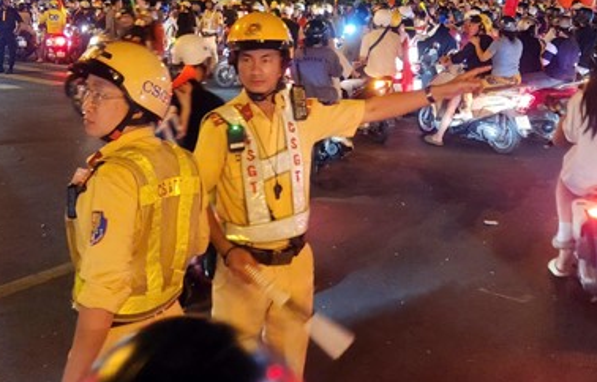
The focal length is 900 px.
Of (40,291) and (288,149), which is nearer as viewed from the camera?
(288,149)

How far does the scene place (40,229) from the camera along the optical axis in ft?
25.7

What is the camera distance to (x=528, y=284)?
257 inches

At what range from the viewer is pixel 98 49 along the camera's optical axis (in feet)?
8.64

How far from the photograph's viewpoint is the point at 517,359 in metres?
5.18

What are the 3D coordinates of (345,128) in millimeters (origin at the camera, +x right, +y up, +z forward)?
(199, 268, 3858)

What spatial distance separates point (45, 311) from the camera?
5.82 metres

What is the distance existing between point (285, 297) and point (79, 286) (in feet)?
3.31

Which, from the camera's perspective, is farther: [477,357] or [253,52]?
[477,357]

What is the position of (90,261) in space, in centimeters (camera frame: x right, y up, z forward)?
(-56, -19, 240)

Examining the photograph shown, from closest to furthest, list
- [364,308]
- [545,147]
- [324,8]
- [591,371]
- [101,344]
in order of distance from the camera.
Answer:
[101,344]
[591,371]
[364,308]
[545,147]
[324,8]

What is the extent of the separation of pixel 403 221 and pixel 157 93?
5842 mm

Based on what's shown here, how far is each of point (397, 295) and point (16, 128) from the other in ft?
28.3

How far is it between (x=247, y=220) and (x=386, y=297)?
9.18 ft

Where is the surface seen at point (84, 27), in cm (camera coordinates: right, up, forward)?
(-642, 490, 2664)

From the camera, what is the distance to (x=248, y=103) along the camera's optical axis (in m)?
3.63

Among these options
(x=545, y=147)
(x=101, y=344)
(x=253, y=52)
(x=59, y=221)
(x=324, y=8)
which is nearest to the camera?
(x=101, y=344)

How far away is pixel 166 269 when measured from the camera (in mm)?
2636

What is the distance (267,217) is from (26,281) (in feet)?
11.2

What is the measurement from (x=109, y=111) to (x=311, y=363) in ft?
9.41

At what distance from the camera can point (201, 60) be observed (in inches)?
274

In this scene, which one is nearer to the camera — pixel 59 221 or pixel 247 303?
pixel 247 303

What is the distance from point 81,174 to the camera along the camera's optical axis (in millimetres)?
2561
